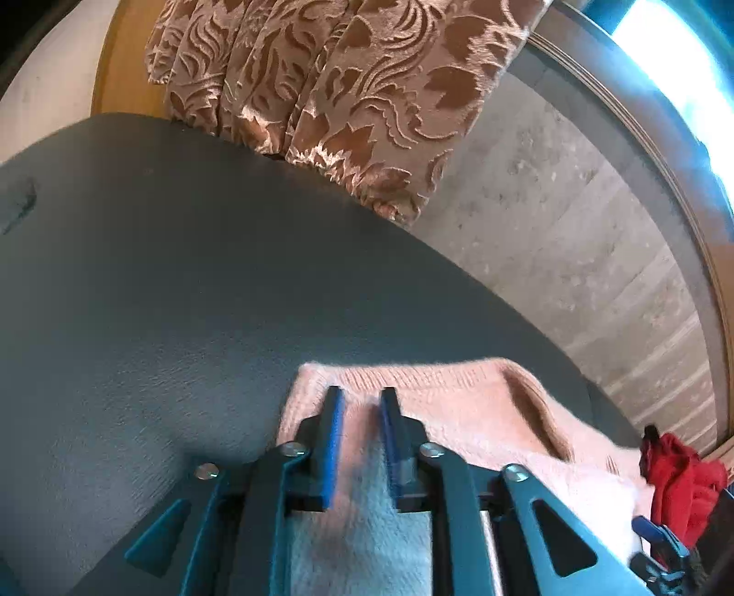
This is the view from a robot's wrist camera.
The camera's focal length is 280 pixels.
Query: Estimate the depth separation of the patterned brown curtain at (349,92) relative to the point at (123,270). Answer in m.
Result: around 0.078 m
Query: Give me the depth of the point at (586,295). Answer in m.
Result: around 0.342 m
Query: Would you say the point at (598,243) or the point at (225,473) is farther from the camera?
Result: the point at (598,243)
Query: So how far away from us is the point at (388,113) in this picture (m)?
Result: around 0.191 m
Query: How much distance separates the camera from the point at (479,171) (m)?
Result: around 0.305 m
Query: What's the distance to the point at (459,121) from the camera position (m)?
Result: around 0.180 m
